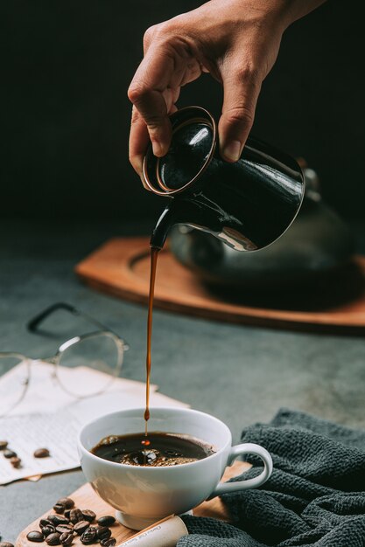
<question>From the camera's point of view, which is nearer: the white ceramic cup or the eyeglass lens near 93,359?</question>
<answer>The white ceramic cup.</answer>
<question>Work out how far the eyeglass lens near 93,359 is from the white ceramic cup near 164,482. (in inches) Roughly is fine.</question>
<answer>About 12 inches.</answer>
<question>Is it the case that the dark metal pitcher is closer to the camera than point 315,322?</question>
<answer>Yes.</answer>
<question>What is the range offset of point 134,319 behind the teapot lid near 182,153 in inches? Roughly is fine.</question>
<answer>About 15 inches.</answer>
